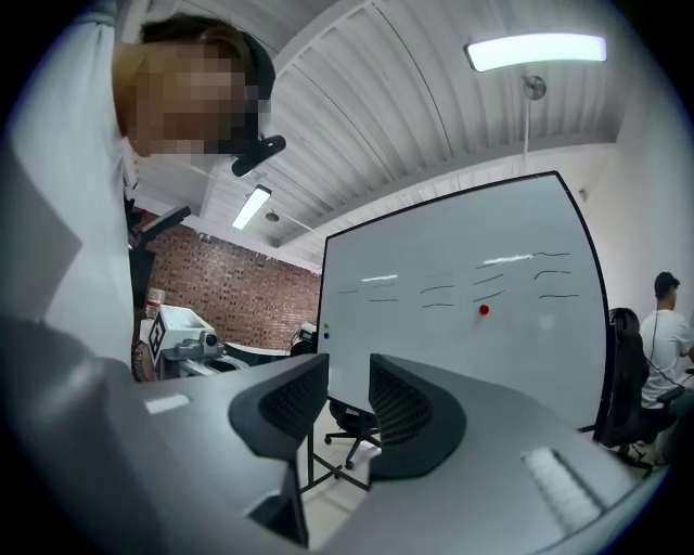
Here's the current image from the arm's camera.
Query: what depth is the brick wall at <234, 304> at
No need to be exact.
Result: 3.1m
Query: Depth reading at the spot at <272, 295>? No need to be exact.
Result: 3.8m
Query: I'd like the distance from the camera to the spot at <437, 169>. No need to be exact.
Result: 1.6m
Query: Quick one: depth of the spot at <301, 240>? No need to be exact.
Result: 3.5m
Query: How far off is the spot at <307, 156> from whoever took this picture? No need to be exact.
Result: 1.6m
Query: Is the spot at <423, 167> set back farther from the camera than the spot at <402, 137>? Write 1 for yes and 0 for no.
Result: 1
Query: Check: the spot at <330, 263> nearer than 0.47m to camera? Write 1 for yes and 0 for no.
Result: 0
